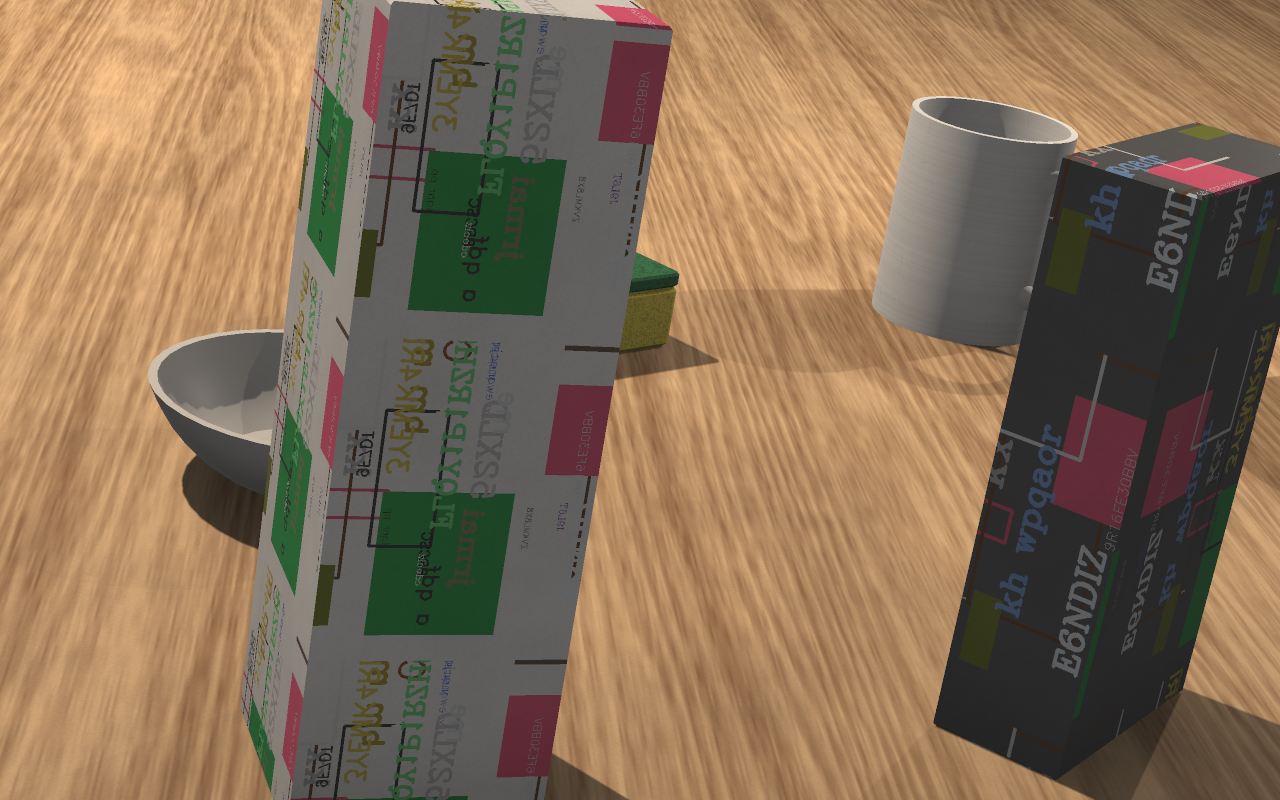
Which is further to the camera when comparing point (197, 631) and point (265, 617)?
point (197, 631)

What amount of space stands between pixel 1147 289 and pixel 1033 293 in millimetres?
34

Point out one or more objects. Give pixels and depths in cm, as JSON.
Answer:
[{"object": "box", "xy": [1118, 444], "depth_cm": 65.8}]

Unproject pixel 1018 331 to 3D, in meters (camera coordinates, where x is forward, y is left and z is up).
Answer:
(1.075, -0.169, 0.031)

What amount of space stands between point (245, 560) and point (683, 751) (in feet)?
0.520

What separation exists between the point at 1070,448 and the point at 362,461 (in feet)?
0.695

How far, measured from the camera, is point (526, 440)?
1.887 ft

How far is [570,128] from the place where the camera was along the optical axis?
548 mm

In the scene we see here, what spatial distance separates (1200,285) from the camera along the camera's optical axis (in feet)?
2.134

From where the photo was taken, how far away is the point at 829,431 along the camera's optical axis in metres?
0.933

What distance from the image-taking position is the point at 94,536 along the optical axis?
29.11 inches

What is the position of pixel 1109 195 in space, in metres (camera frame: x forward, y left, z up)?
(0.645, -0.126, 0.055)

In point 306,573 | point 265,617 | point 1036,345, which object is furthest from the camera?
point 1036,345

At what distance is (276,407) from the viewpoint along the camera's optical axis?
0.621 metres

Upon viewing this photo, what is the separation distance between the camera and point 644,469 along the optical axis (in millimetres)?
865

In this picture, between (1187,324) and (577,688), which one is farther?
(577,688)

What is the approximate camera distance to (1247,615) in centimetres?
82.8

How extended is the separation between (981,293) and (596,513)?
0.302m
